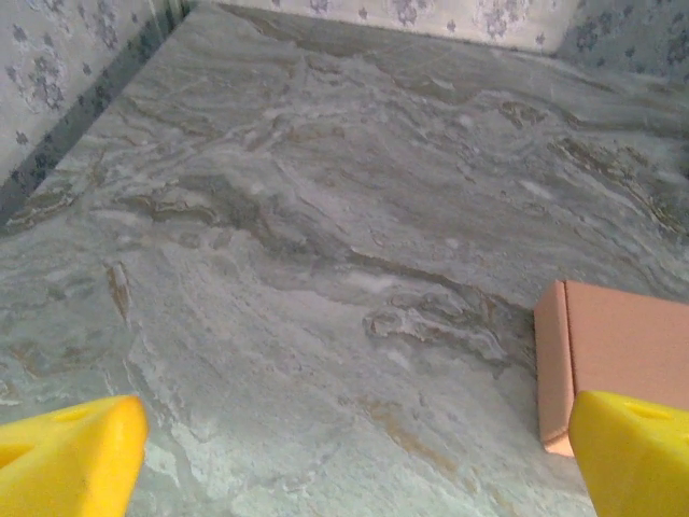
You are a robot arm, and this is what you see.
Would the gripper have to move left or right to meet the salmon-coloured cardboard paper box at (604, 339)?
Right
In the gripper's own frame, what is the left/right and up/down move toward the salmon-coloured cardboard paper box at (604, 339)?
Right 15.8 centimetres; down 8.8 centimetres
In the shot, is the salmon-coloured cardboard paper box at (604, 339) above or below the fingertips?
Above
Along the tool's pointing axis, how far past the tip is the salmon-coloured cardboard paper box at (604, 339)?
15.0 centimetres
